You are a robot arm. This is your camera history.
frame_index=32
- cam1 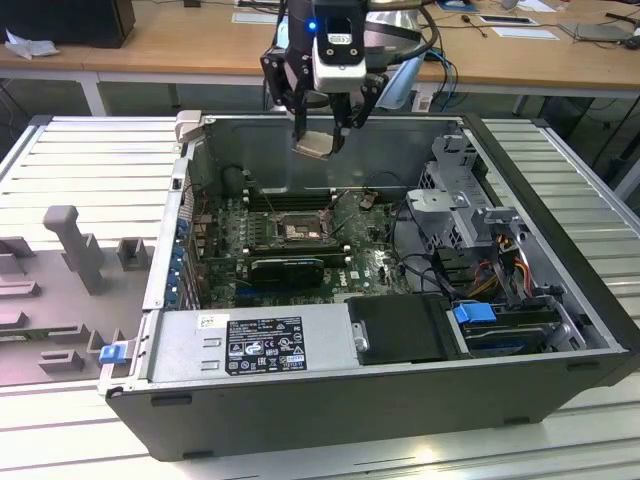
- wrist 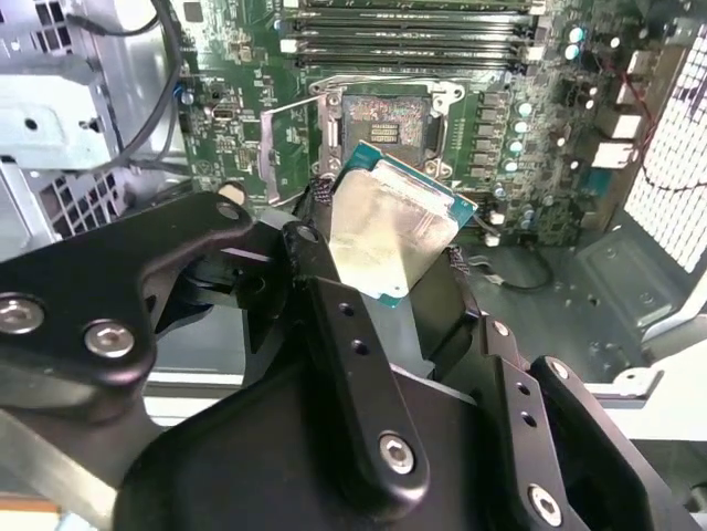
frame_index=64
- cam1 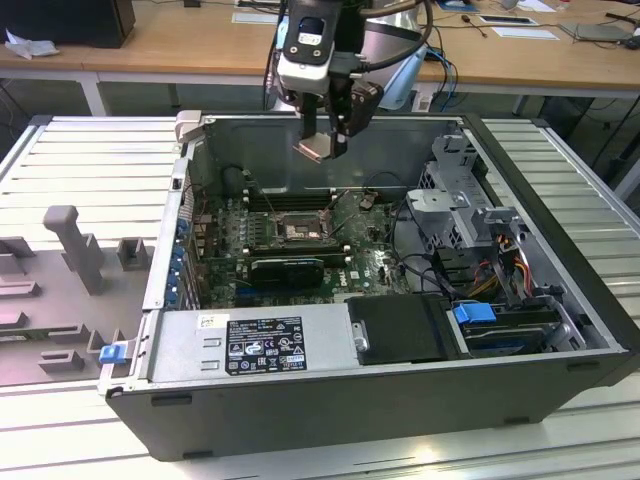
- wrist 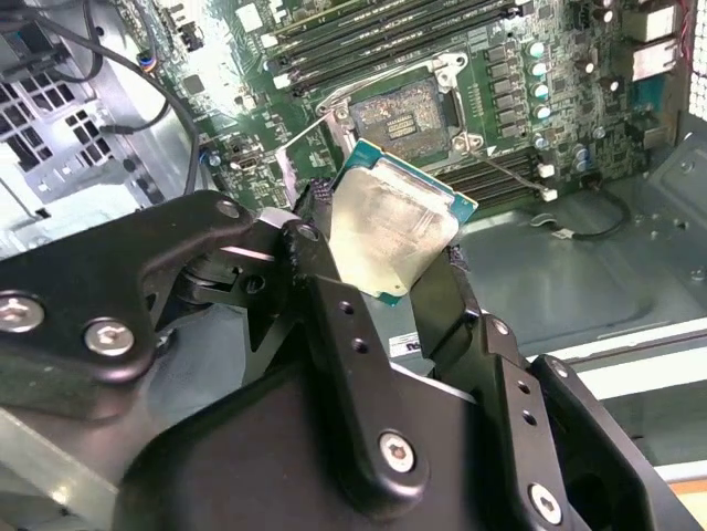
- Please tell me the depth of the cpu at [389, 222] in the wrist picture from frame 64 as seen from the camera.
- 14.4 centimetres.
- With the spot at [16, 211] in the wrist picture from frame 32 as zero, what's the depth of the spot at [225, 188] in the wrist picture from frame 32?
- 7.0 centimetres.
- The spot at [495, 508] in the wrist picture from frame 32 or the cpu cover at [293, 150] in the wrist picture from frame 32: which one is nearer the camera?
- The spot at [495, 508] in the wrist picture from frame 32.
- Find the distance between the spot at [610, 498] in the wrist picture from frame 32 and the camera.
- 8.5 centimetres.
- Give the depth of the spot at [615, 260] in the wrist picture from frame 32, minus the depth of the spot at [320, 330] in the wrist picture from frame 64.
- 19.9 centimetres.
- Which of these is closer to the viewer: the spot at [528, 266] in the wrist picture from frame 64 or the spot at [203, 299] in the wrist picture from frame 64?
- The spot at [203, 299] in the wrist picture from frame 64.
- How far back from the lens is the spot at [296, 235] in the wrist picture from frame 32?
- 11.0 centimetres.
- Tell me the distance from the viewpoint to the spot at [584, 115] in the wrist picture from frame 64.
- 29.4 centimetres.
